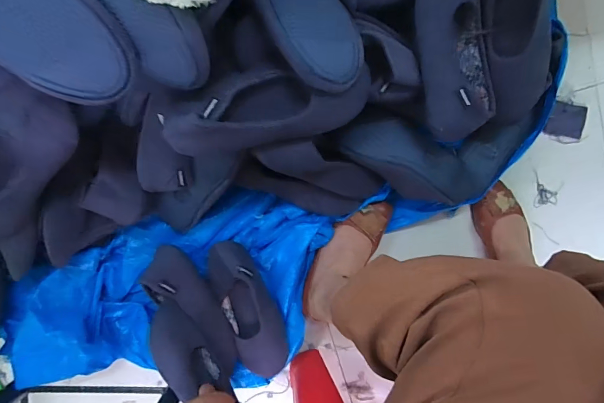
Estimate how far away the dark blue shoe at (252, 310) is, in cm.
63.4
